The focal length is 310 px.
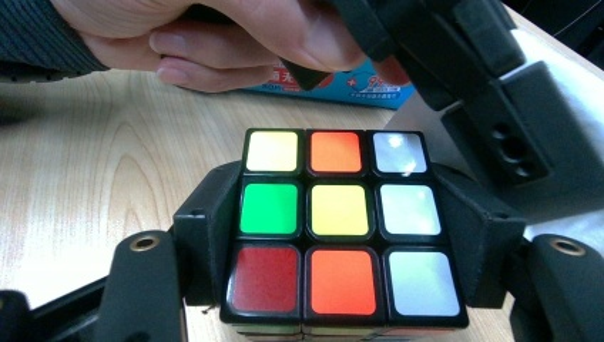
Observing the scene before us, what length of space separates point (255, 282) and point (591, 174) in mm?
75

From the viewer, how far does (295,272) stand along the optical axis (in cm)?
6.6

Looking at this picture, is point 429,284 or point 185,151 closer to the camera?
point 429,284

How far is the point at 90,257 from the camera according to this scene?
0.146 metres

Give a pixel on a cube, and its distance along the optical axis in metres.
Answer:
(341, 220), 0.073 metres

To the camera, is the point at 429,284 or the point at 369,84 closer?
the point at 429,284

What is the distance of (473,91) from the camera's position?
66 mm

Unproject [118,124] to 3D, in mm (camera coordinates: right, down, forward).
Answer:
(-117, -29, 198)

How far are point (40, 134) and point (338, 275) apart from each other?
20.8 cm

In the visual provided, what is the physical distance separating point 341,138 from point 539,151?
0.045 m

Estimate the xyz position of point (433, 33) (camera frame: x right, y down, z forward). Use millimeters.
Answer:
(25, -26, 58)

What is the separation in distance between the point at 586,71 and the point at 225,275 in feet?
0.299

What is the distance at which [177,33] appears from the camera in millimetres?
104

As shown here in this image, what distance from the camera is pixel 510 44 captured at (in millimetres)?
60

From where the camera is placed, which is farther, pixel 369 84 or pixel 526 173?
pixel 369 84

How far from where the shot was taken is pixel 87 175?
17.2 cm

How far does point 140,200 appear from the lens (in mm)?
168

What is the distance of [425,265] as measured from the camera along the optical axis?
67 mm
